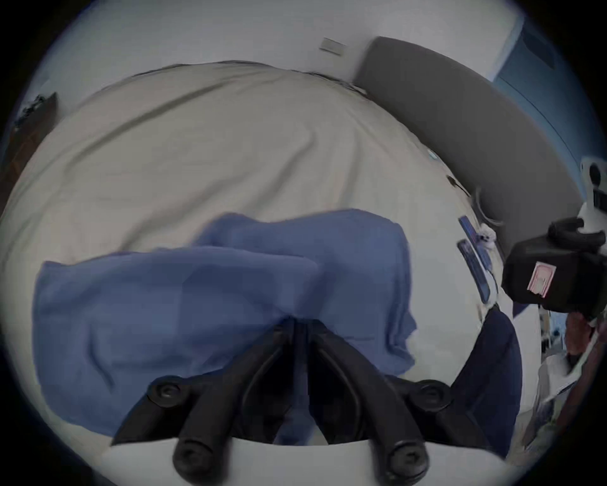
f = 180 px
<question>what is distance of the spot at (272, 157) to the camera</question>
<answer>About 22.1 centimeters.</answer>
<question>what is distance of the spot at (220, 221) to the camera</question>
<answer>About 14.6 centimeters.</answer>
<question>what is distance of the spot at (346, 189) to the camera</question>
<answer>About 23.1 centimeters.</answer>
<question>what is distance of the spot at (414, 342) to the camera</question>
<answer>About 16.2 centimeters.</answer>
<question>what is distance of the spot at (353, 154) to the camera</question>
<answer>About 29.7 centimeters.</answer>
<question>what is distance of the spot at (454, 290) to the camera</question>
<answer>About 22.5 centimeters.</answer>
